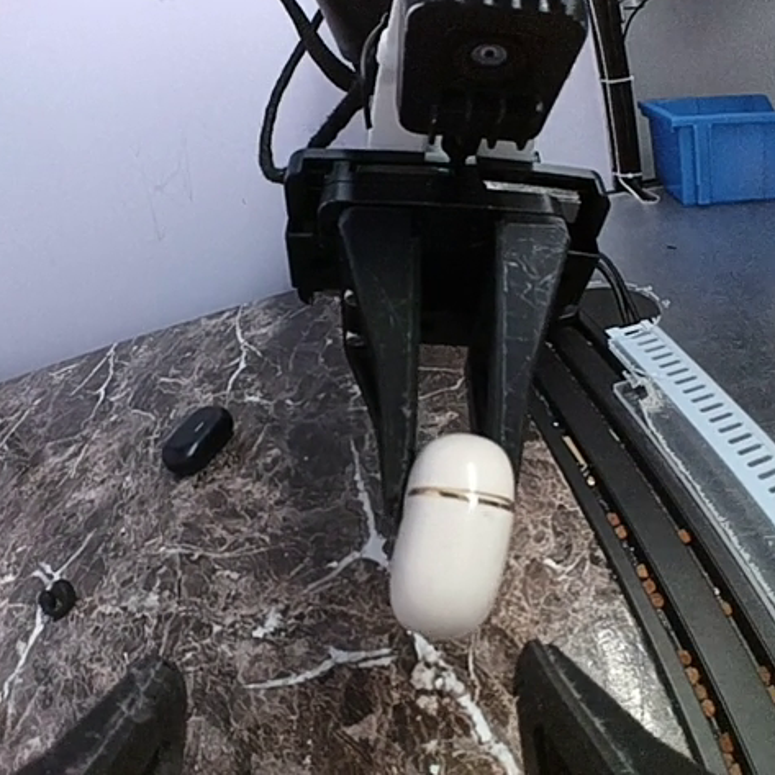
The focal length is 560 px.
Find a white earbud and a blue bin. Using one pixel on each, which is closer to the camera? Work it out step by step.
White earbud: pixel (456, 530), depth ≈ 10.1 cm
Blue bin: pixel (729, 148), depth ≈ 50.7 cm
Compare the depths: 10.1 < 50.7
Answer: white earbud
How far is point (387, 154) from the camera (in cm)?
16.1
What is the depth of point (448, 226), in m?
0.154
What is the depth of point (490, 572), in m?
0.101
